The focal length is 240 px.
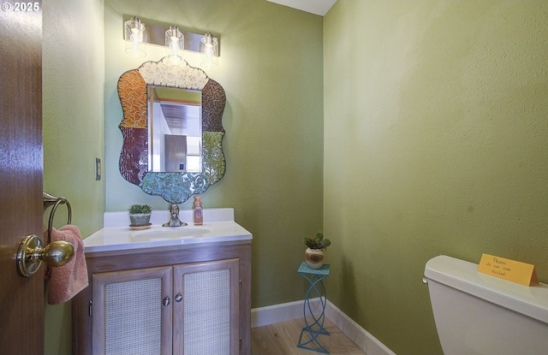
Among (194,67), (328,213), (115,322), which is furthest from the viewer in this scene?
(328,213)

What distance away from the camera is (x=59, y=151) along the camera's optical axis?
978mm

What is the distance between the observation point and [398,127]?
4.46 ft

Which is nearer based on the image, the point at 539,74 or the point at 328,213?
the point at 539,74

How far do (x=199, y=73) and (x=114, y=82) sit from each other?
0.54 metres

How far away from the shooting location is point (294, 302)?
198 centimetres

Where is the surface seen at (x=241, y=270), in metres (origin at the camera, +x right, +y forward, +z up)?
(-0.18, 1.33, -0.51)

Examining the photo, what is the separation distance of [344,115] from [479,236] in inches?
44.0

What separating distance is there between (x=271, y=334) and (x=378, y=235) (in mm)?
1074

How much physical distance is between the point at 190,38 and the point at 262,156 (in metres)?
0.96

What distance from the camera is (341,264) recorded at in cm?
186

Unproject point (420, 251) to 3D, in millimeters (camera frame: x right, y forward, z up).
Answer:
(753, 1237, -378)

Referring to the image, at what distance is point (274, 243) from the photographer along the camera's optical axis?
6.29 feet

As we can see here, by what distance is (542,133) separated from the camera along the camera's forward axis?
32.6 inches

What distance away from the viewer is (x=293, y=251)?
1977 millimetres

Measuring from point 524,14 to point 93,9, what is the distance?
1997 millimetres

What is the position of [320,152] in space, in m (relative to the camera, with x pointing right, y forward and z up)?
(0.40, 2.05, 0.21)

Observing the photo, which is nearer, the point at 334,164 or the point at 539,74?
the point at 539,74

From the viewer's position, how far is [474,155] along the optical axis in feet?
3.33

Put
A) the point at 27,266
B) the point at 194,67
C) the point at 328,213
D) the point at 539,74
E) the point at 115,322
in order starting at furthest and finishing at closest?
1. the point at 328,213
2. the point at 194,67
3. the point at 115,322
4. the point at 539,74
5. the point at 27,266

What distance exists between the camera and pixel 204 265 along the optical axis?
124cm

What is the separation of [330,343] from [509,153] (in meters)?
1.54
